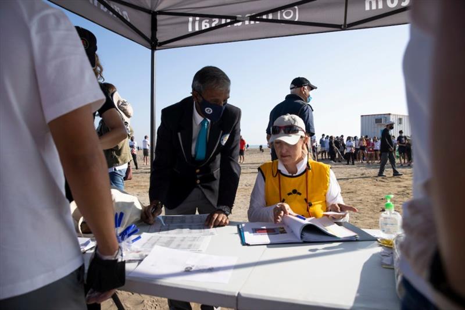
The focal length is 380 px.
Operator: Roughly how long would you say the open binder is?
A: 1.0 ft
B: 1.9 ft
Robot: B: 1.9 ft
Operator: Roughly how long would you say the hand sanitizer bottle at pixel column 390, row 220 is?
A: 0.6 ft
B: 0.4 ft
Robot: A: 0.6 ft
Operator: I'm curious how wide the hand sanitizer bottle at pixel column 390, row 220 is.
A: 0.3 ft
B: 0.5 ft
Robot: A: 0.3 ft
